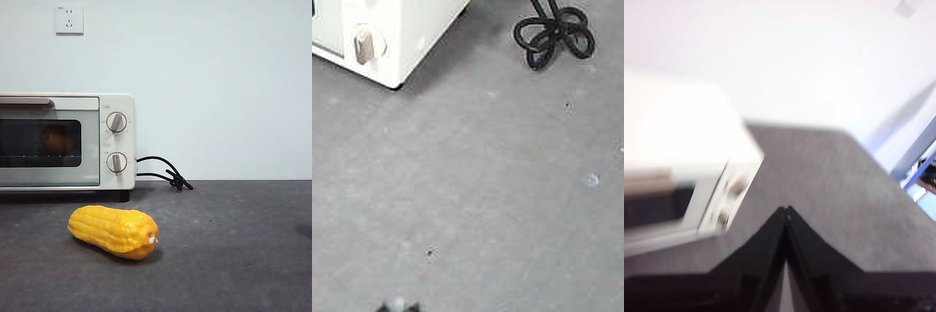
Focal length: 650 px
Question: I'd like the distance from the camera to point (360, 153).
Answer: about 0.635 m

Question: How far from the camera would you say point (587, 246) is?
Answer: about 0.603 m

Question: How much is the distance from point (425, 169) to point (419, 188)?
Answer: about 0.023 m

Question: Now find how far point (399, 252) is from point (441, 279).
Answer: about 0.045 m

